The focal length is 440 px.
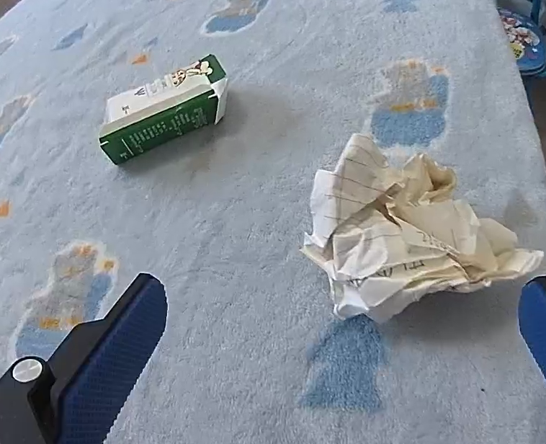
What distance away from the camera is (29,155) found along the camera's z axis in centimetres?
30.0

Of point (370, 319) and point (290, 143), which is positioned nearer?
point (370, 319)

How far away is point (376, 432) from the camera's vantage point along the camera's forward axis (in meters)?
0.149

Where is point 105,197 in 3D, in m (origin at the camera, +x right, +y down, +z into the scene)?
(-0.102, -0.012, 0.255)

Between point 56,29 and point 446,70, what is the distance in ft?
1.456

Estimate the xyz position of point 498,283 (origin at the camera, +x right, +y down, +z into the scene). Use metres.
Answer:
(0.095, 0.029, 0.171)

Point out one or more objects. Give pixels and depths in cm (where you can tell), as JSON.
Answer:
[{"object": "small blue chair", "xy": [545, 19]}, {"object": "blue blanket", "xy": [235, 394], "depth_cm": 17.0}]

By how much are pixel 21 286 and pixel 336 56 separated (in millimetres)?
256

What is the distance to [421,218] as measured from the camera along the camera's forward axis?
0.522ft

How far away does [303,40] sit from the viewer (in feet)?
1.036

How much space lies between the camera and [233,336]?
0.186 meters

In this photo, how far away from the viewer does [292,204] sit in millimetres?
223

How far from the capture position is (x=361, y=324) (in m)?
0.176

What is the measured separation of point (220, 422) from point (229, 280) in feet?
0.217

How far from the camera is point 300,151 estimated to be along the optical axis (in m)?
0.244

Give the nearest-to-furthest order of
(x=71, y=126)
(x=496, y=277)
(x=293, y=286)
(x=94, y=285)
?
(x=496, y=277) < (x=293, y=286) < (x=94, y=285) < (x=71, y=126)

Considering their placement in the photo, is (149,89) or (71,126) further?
(71,126)

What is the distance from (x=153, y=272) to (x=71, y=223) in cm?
7.3
